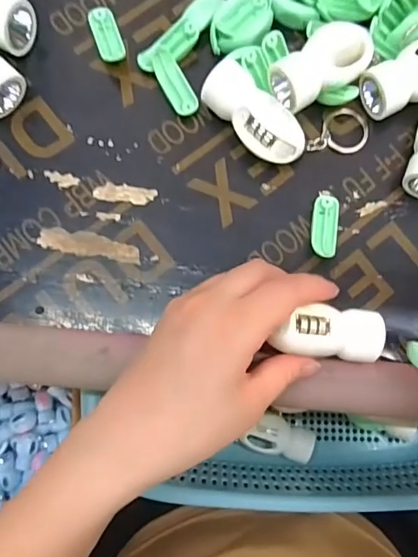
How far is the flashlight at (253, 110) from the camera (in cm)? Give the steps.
Opposite edges: (210, 71), (298, 159)
Real size ≈ 7.5 cm
Size in the image = √((298 - 210)² + (159 - 71)²) = 124 px
Focal length ≈ 470 px
Depth = focal length × real size / size in the image = 470 × 7.5 / 124 = 28.4 cm
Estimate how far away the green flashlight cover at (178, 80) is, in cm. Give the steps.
Opposite edges: (156, 53), (191, 115)
Real size ≈ 4.5 cm
Size in the image = √((191 - 156)² + (115 - 53)²) = 71 px
Depth = focal length × real size / size in the image = 470 × 4.5 / 71 = 29.8 cm
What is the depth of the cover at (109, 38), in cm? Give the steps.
Opposite edges: (96, 7), (116, 63)
Real size ≈ 3.7 cm
Size in the image = √((116 - 96)² + (63 - 7)²) = 59 px
Depth = focal length × real size / size in the image = 470 × 3.7 / 59 = 29.5 cm
